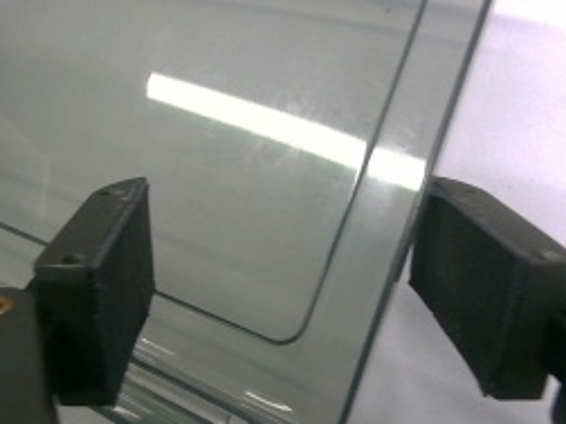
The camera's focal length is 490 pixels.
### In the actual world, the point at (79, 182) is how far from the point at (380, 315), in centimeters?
About 9.9 cm.

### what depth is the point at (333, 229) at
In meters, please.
About 0.130 m.

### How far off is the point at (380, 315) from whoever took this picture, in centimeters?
About 11.8 cm.

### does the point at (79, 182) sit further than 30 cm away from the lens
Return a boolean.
False

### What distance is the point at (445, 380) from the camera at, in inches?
About 4.4 in.

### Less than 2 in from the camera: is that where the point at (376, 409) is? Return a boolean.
False

